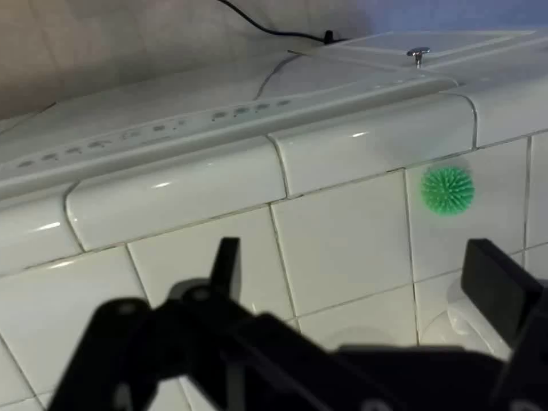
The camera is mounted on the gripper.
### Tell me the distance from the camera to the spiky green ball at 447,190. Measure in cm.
31.5

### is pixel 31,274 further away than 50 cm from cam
No.

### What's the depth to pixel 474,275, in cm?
15.2

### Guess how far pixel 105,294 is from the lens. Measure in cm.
32.5

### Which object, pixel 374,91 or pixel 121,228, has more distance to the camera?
pixel 374,91

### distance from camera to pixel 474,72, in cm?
40.7

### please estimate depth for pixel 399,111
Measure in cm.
32.5

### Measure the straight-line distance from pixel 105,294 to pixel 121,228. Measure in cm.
5.9

